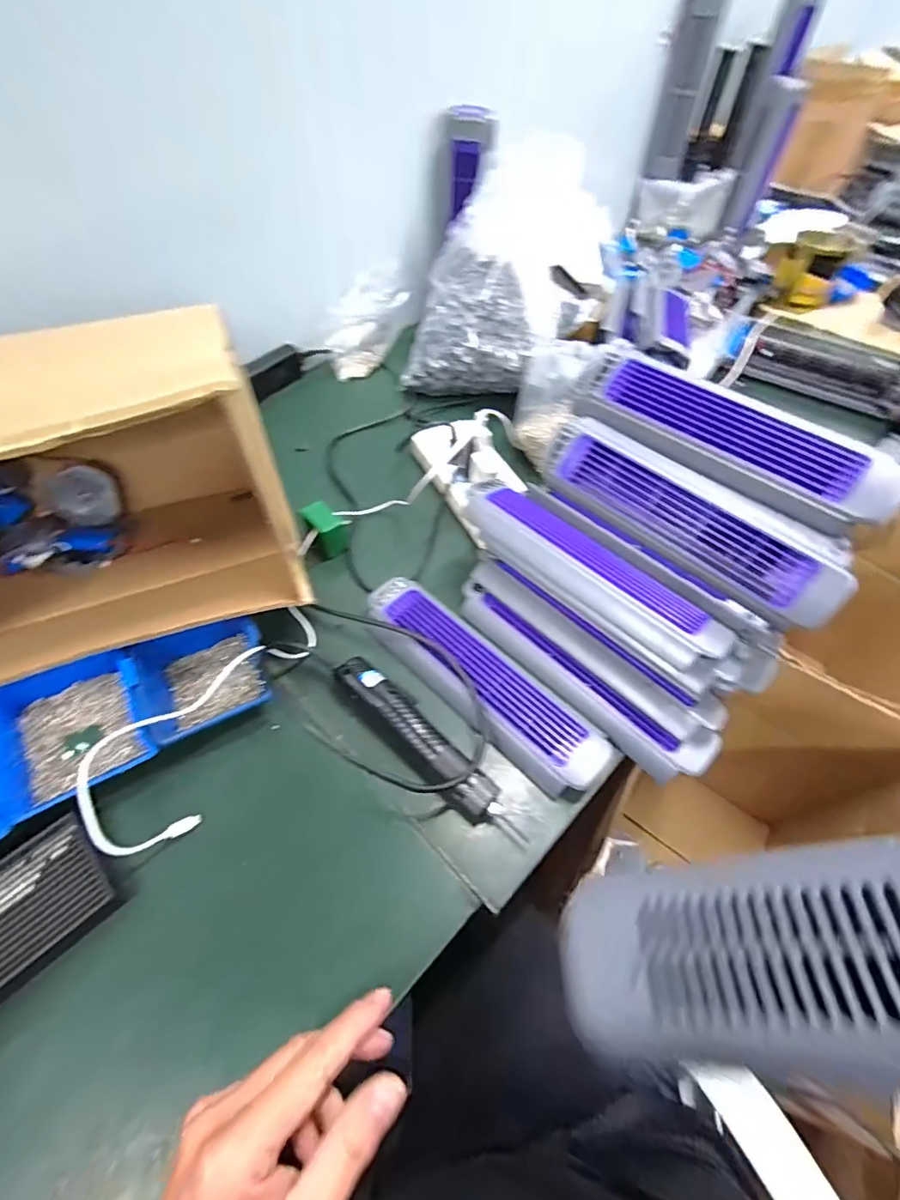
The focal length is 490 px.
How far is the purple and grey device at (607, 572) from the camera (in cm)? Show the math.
Edges: (470, 497), (721, 660)
Physical span parallel to the image plane ≈ 30.6 cm
Span in the image = sqrt((721 - 470)^2 + (660 - 497)^2) = 299 px
Distance from the camera = focal length * physical span / span in the image = 490 * 30.6 / 299 = 50.1 cm
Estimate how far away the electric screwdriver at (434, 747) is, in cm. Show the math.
Edges: (340, 665), (520, 843)
Physical span parallel to the image plane ≈ 24.3 cm
Span in the image = sqrt((520 - 340)^2 + (843 - 665)^2) = 253 px
Distance from the camera = focal length * physical span / span in the image = 490 * 24.3 / 253 = 47.1 cm
